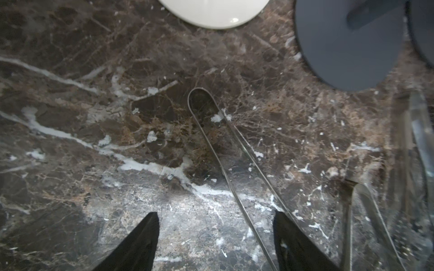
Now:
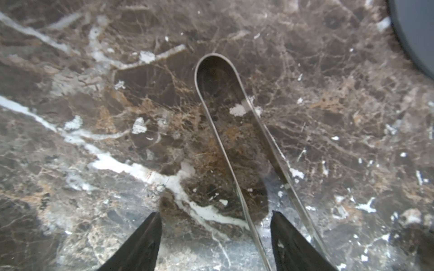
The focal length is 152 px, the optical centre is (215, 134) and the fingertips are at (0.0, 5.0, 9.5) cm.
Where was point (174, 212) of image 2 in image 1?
[181, 192]
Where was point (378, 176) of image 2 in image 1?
[309, 149]
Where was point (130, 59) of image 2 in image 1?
[141, 93]
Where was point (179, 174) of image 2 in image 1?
[182, 166]
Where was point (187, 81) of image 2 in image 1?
[181, 103]
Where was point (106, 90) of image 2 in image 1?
[126, 115]
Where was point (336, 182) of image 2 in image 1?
[284, 157]
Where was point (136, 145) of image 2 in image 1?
[151, 150]
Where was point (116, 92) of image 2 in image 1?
[133, 116]
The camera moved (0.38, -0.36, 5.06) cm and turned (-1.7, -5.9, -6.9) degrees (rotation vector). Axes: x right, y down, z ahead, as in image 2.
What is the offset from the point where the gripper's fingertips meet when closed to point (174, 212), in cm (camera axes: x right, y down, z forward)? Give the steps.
Same point in image 1: (181, 192)
Lens distortion: small
Corrected for the turn = (181, 192) rotated by (1.7, 5.9, 6.9) degrees = (191, 182)
Shift in y = 182 − 212 = -30 px
Pixels from centre = 182 − 134 = 48 px
Depth = (focal length × move down − pixels from centre × move ahead) / shift = (152 × (-0.36) − 48 × 5.06) / (-30) = (-54.72 − 242.88) / (-30) = -297.6 / (-30) = 9.9 cm
Right of the camera ≈ -2.7 cm
Down from the camera ≈ 4.7 cm
Offset = (right, down, depth) − fingertips = (-2.7, 4.7, 9.9) − (0.0, 5.0, 9.5) = (-2.7, -0.3, 0.4) cm
Is that point where the fingertips would close? maybe
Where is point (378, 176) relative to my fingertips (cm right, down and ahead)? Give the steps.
Same point in image 1: (309, 149)
Lens distortion: small
Corrected for the turn = (309, 149) rotated by (1.7, 5.9, 6.9) degrees = (329, 158)
Shift in x = 329 − 378 = -49 px
Pixels from centre = 329 − 215 = 114 px
Depth = (focal length × move right − pixels from centre × move ahead) / shift = (152 × 0.38 − 114 × 5.06) / (-49) = (57.76 − 576.84) / (-49) = -519.08 / (-49) = 10.6 cm
Right of the camera ≈ 11.4 cm
Down from the camera ≈ 2.7 cm
Offset = (right, down, depth) − fingertips = (11.4, 2.7, 10.6) − (0.0, 5.0, 9.5) = (11.4, -2.3, 1.1) cm
Is that point where the fingertips would close? no
